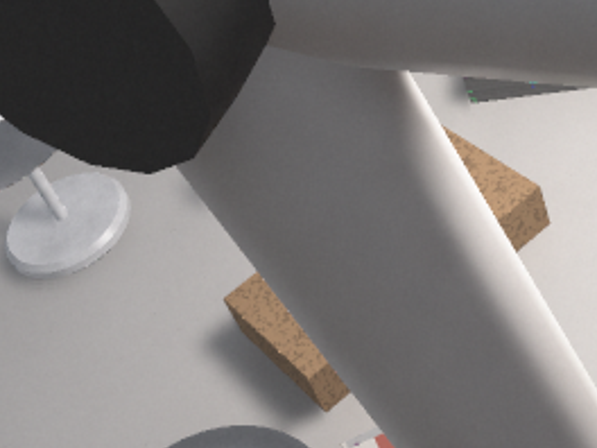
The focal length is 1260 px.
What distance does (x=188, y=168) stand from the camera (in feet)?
1.297

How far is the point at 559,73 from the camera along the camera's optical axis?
1.186 ft

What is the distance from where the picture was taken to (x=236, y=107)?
0.367 metres

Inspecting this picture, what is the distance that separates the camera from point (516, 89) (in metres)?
1.048

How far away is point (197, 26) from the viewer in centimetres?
31.5

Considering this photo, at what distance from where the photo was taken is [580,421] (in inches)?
19.03

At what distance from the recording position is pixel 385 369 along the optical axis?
439mm

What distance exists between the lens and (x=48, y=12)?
331 mm

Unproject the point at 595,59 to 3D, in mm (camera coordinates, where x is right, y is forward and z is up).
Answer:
(84, 353, 47)

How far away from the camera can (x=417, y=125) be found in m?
0.405
